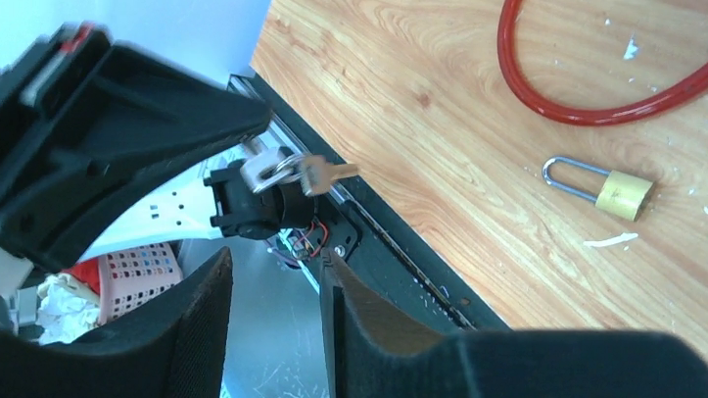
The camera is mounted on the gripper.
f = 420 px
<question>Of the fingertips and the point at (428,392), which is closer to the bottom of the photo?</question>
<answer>the point at (428,392)</answer>
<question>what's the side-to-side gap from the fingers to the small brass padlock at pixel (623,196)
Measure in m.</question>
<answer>right by 0.235 m</answer>
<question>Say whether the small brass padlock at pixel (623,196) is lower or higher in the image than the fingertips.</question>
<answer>higher</answer>
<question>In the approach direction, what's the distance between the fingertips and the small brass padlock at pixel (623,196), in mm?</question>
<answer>110 mm</answer>
